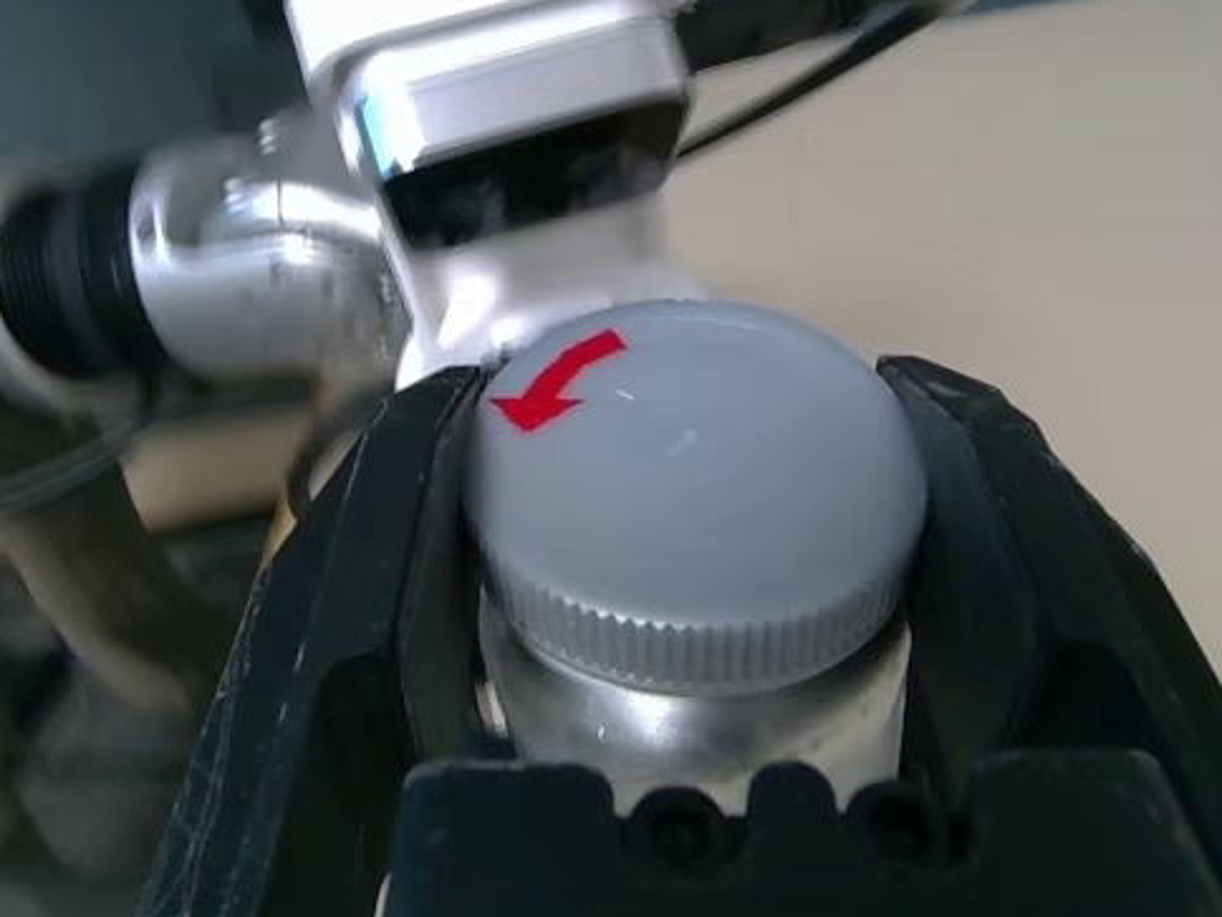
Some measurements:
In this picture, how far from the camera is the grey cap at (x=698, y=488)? Roughly 10.3 cm
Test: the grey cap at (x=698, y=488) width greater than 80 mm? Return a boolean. False
